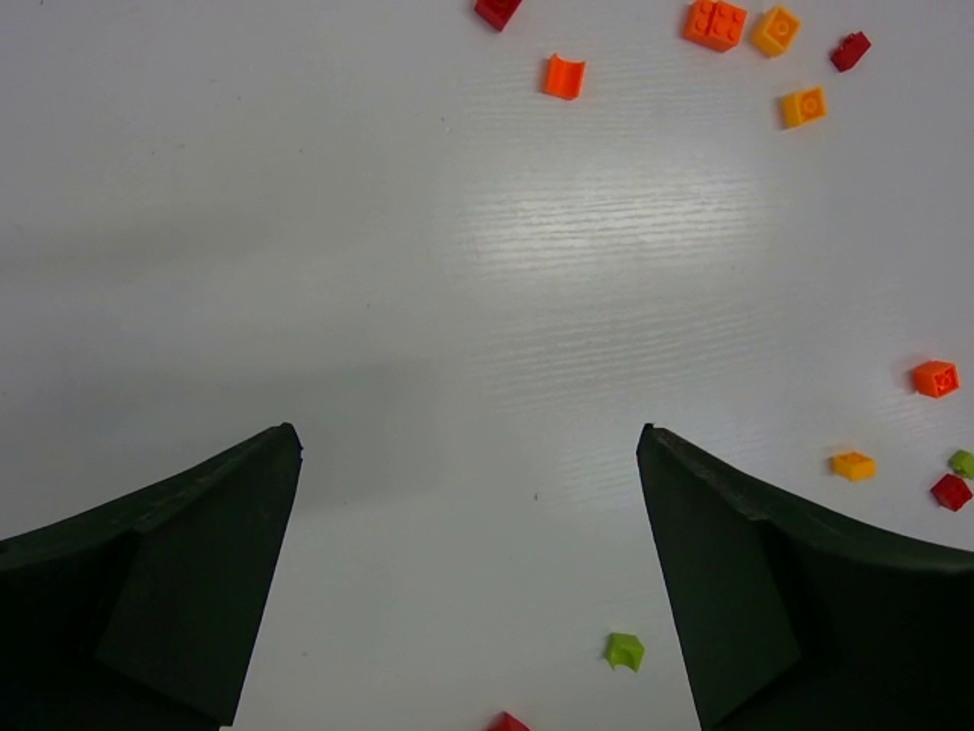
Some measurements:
Pushed sideways the short way to the frame's border, which border does the red lego seen at (854, 46) hit, left or right?

right

Would turning the camera left swing it toward or away from the orange lego seen at (935, 379)?

away from

If this photo were mirrored left-to-right, would the red lego seen at (854, 46) then appear to the left of the green lego seen at (624, 651)?

yes

If the green lego seen at (624, 651) is handed over to where the orange lego seen at (935, 379) sits, which way does it travel in the image, right or left?

right

